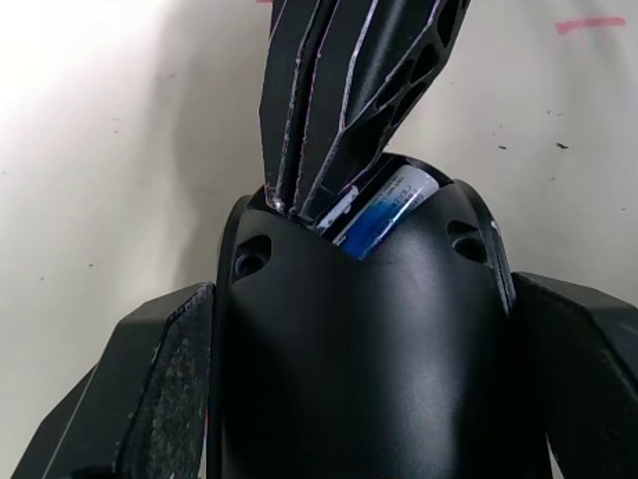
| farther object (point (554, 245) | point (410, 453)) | Point (554, 245) |
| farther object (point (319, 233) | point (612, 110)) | Point (612, 110) |
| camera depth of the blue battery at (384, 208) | 3.7 inches |
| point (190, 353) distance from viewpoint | 3.1 inches |
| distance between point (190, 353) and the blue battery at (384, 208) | 1.6 inches |
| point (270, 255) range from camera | 3.6 inches |
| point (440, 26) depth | 3.7 inches |
